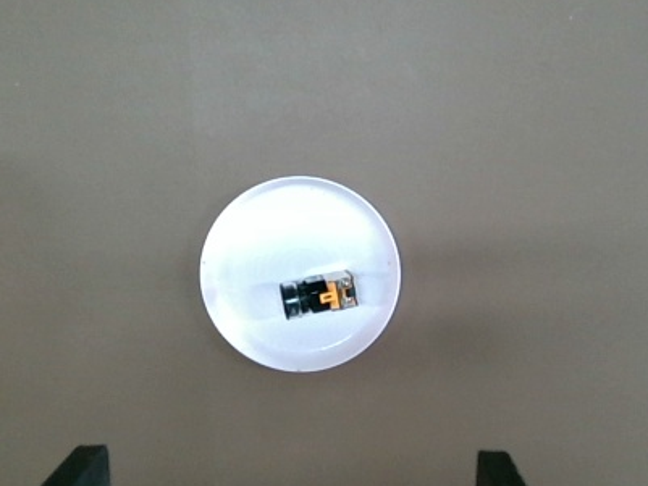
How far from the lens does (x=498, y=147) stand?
0.58 m

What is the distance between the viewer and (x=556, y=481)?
62.7cm

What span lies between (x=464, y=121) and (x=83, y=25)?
35.6 centimetres

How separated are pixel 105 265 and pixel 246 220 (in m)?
0.14

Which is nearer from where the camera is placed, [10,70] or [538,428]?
[10,70]

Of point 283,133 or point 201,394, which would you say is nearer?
point 283,133

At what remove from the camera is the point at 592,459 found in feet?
2.04

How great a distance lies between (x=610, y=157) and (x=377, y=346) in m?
0.28

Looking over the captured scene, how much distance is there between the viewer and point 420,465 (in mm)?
625

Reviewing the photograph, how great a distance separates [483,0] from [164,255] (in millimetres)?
377

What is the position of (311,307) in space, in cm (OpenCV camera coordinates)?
(-1.1, 5.8, 56.8)

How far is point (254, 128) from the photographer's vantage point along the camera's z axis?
1.891ft

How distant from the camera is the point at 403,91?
0.57 metres

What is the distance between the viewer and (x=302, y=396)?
61.6 centimetres

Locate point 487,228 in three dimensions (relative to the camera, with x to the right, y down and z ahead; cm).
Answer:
(15.5, -1.4, 58.9)

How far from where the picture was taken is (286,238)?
59.1 cm
